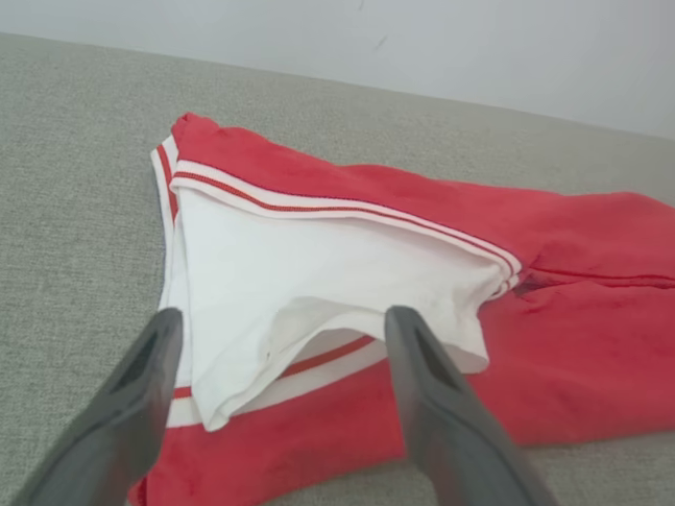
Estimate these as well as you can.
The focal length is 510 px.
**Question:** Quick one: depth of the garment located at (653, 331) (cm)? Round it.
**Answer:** About 26 cm

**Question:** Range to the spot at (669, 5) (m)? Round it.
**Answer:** About 0.66 m

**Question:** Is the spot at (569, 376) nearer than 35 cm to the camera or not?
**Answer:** Yes

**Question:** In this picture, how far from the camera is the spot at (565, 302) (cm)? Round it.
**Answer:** About 25 cm

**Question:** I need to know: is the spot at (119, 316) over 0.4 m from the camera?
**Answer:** No

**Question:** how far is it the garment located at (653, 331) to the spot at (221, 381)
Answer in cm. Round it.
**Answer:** About 22 cm

